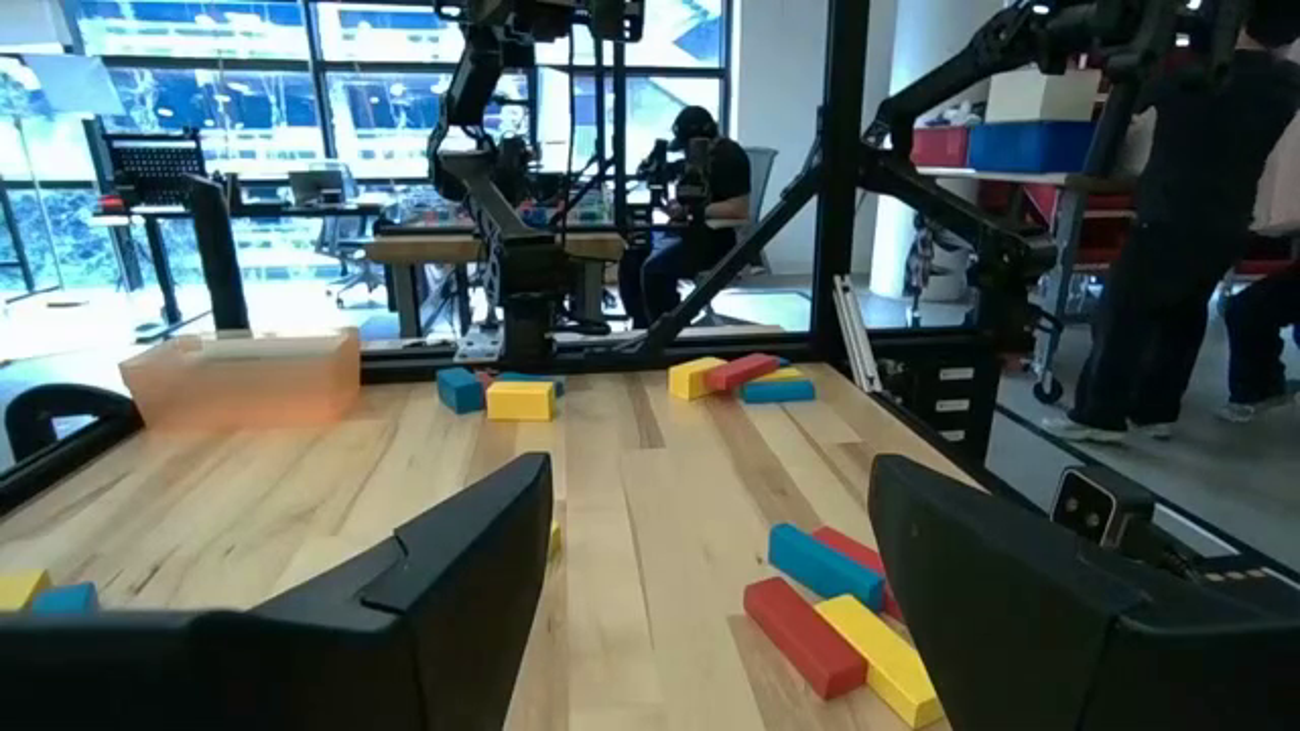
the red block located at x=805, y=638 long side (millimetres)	73
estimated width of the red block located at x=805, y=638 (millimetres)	27
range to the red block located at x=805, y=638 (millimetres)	325
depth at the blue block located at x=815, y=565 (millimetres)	380
